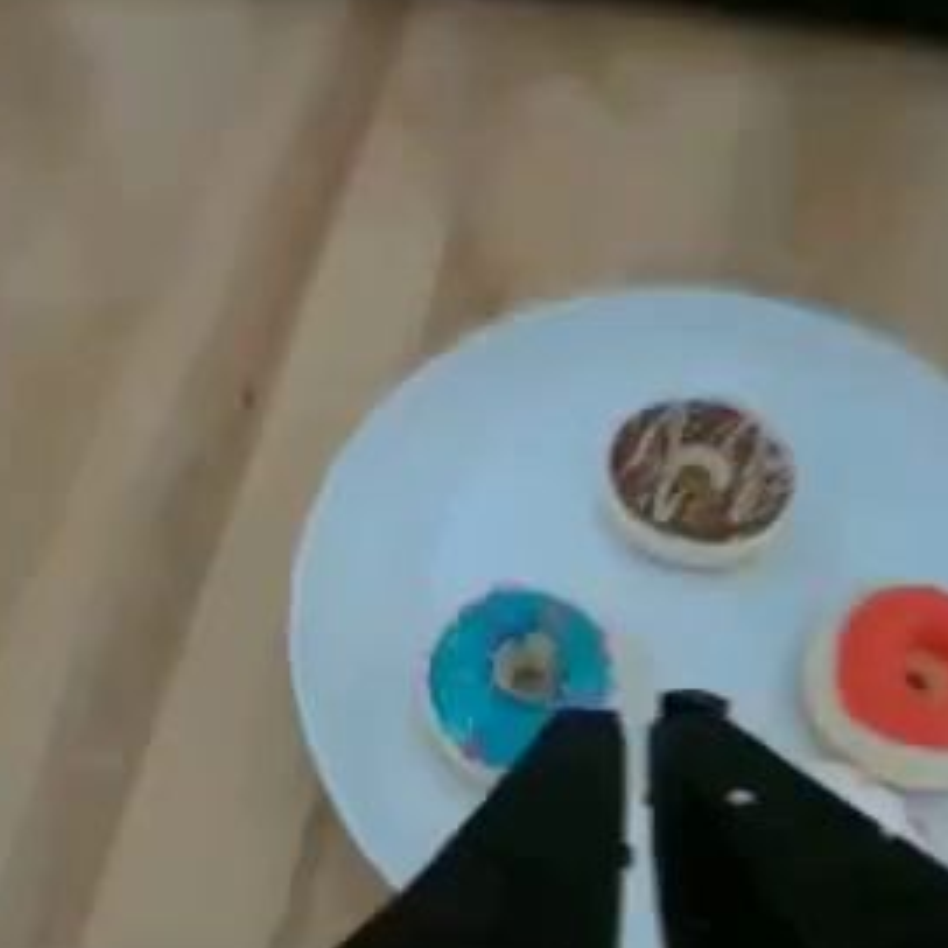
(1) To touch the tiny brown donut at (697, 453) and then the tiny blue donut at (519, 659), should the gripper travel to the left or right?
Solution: left
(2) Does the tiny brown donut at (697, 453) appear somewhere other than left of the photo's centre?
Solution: yes
